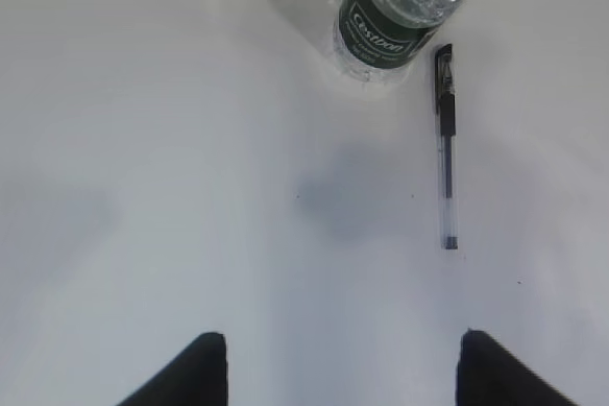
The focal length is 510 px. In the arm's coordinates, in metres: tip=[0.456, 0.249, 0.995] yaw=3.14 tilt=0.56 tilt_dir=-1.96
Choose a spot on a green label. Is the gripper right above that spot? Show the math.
Green label: at (379, 42)
Spot straight below the gripper: (258, 330)
Offset right in the image ≈ 0.061 m
Offset up in the image ≈ 0.174 m
Image right, in the arm's axes = (cos(yaw), sin(yaw)) = (cos(3.14), sin(3.14)) = (-1.000, 0.002)
Image up, in the arm's axes = (-sin(yaw), cos(yaw)) = (-0.002, -1.000)
Move = offset right * image right + offset up * image up = 0.061 * (-1.000, 0.002) + 0.174 * (-0.002, -1.000) = (-0.061, -0.174) m
Target = tip + move = (0.456, 0.249) + (-0.061, -0.174) = (0.395, 0.075) m
Length of the move = sqrt((-0.061)^2 + (-0.174)^2) = 0.184 m
Lined up (within 0.02 m)? 0.184 >= 0.02, so no
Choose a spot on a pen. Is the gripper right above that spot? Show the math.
Pen: at (443, 54)
Spot straight below the gripper: (258, 330)
Offset right in the image ≈ 0.129 m
Offset up in the image ≈ 0.201 m
Image right, in the arm's axes = (cos(yaw), sin(yaw)) = (cos(3.14), sin(3.14)) = (-1.000, 0.002)
Image up, in the arm's axes = (-sin(yaw), cos(yaw)) = (-0.002, -1.000)
Move = offset right * image right + offset up * image up = 0.129 * (-1.000, 0.002) + 0.201 * (-0.002, -1.000) = (-0.129, -0.201) m
Target = tip + move = (0.456, 0.249) + (-0.129, -0.201) = (0.327, 0.048) m
Length of the move = sqrt((-0.129)^2 + (-0.201)^2) = 0.239 m
Lined up (within 0.02 m)? 0.239 >= 0.02, so no
